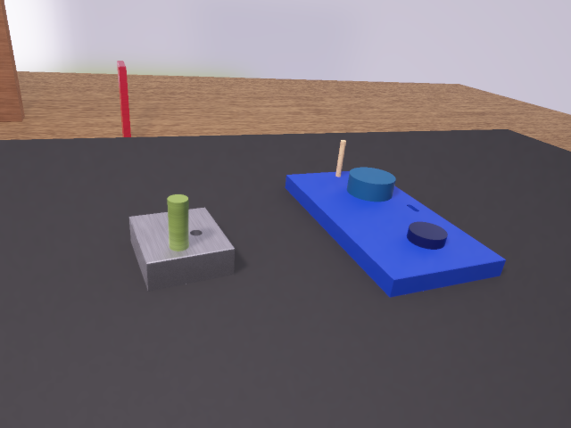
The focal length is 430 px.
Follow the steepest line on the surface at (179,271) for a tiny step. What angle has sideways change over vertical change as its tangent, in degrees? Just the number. 0
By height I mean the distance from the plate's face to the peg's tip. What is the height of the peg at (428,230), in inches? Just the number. 0.3
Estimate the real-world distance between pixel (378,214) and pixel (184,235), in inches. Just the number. 7.0
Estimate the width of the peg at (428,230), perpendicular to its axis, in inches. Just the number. 1.2
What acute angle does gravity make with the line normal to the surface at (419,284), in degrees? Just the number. 90
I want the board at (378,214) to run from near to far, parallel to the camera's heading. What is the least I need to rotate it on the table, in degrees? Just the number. 24
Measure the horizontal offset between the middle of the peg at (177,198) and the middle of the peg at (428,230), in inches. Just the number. 7.6
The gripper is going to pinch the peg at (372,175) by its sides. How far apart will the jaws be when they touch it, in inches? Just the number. 1.8
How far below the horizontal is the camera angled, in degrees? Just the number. 26
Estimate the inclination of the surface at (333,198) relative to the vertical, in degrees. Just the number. 90
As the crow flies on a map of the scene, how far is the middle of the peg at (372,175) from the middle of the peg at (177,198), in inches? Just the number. 8.2
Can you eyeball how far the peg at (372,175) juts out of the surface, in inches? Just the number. 0.7
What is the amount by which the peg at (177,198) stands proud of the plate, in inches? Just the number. 1.4
